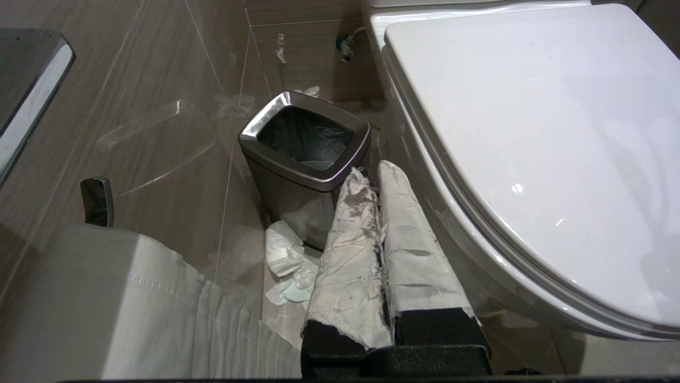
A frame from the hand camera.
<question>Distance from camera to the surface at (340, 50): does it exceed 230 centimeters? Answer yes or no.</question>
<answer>no</answer>
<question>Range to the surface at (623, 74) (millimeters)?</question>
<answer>~465 millimeters</answer>
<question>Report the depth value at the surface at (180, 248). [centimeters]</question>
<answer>~39.7 centimeters</answer>
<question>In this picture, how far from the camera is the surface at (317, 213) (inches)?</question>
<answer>~26.6 inches</answer>
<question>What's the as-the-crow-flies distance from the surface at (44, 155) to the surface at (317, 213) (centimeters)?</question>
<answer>~48.2 centimeters</answer>
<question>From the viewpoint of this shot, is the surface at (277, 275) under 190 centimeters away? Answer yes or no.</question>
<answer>yes</answer>
